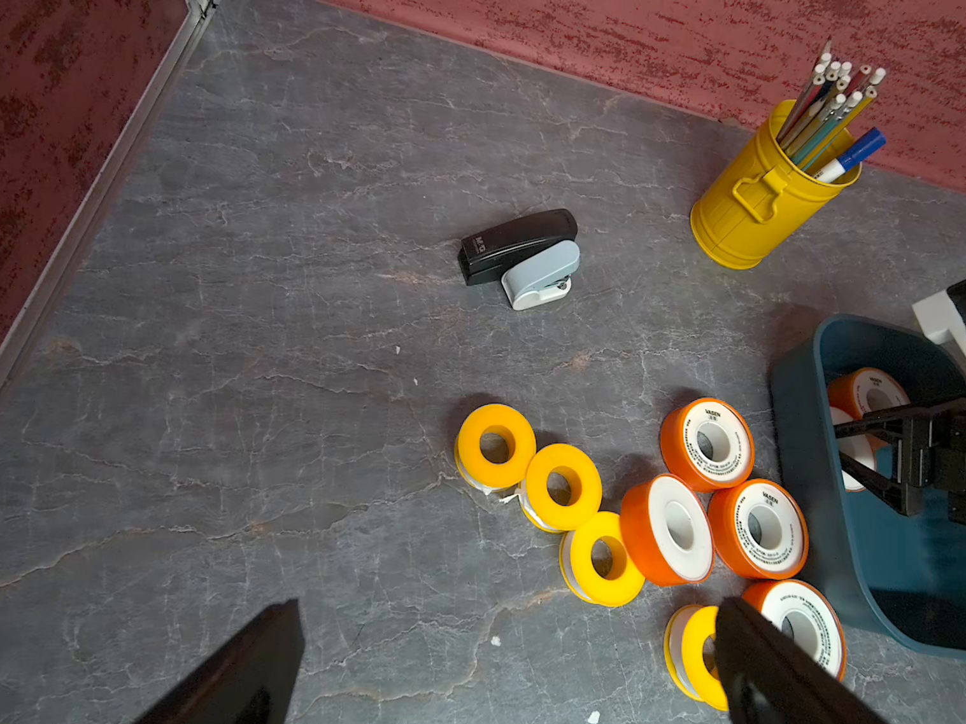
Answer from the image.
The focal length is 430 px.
- Does the yellow pen bucket at (761, 200) appear on the right-hand side relative to the gripper? Return a boolean.
- true
- Tell me if the orange sealing tape roll at (707, 436) is further right than the fingers. Return a boolean.
- true
- Please estimate the fingertips' distance from the labelled roll at (664, 523). Reply in plain English.
- My estimate: 0.236 m.
- up or down in the picture so the gripper points at the yellow pen bucket at (761, 200)
Reply in plain English.
- The answer is up.
- Ignoring left-right and up-down, how far ahead of the fingers along the gripper's pointing direction is the yellow pen bucket at (761, 200)? Reply in plain English.
- The yellow pen bucket at (761, 200) is 0.349 m ahead.
